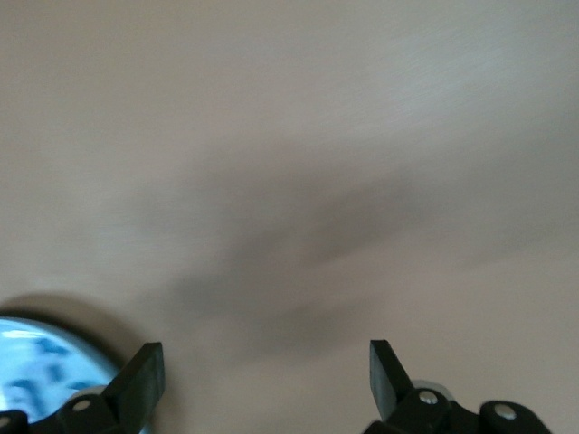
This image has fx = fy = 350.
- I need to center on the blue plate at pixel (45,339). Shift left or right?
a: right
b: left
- b
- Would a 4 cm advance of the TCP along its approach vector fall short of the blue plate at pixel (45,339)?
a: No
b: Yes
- b
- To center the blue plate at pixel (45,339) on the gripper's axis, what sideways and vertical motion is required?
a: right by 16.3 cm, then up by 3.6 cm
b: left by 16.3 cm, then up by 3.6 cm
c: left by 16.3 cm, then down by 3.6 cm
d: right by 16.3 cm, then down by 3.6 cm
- c
